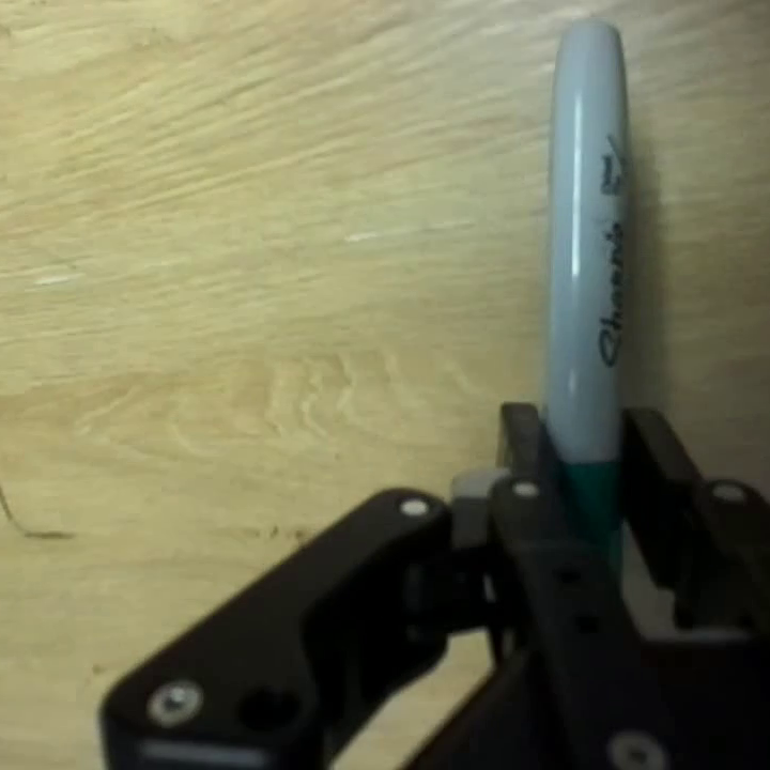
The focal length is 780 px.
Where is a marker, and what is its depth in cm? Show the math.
Pixel: (591, 164)
Opposite edges: (549, 291), (623, 293)
Size in pixels = √((623 − 549)² + (293 − 291)²) = 74 px
Actual size ≈ 1.5 cm
Distance = focal length × actual size ÷ size in pixels = 780 × 1.5 ÷ 74 = 15.8 cm
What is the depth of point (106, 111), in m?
0.260
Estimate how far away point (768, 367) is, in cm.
23.8
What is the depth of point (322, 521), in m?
0.299
